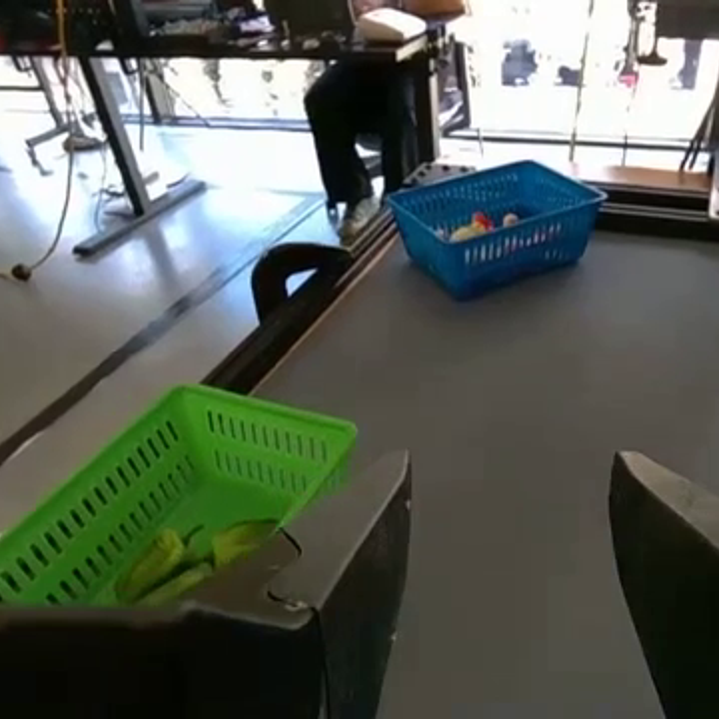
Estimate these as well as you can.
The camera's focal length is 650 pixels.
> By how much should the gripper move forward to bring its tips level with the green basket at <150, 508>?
0.191 m
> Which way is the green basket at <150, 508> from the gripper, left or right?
Left
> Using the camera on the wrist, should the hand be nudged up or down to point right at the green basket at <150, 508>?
Down
